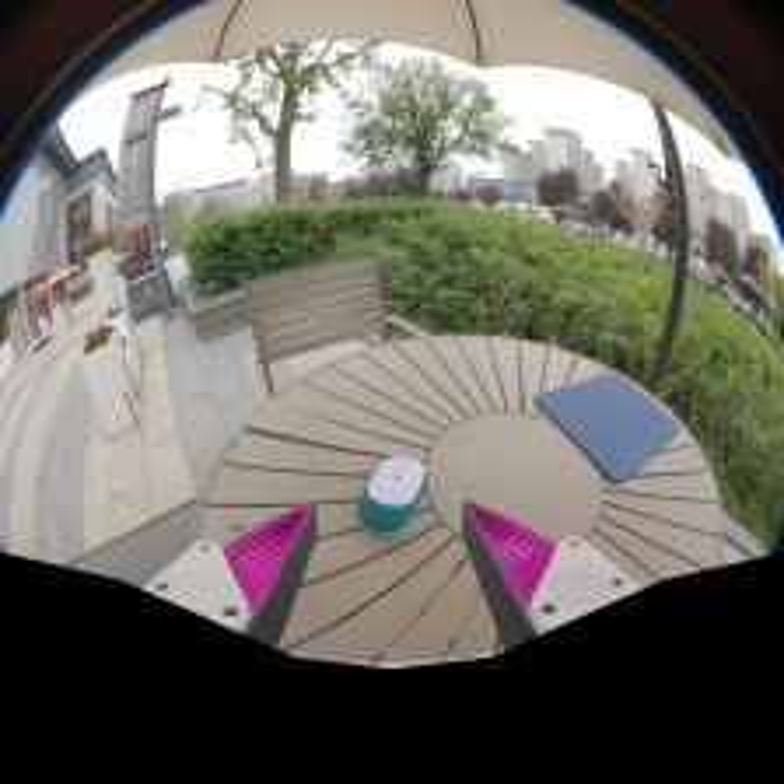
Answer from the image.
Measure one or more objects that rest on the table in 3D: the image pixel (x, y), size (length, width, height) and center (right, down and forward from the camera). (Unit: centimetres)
teal and white mouse: [390, 498], [8.6, 5.8, 2.9], [0.3, 10.9, 30.8] cm

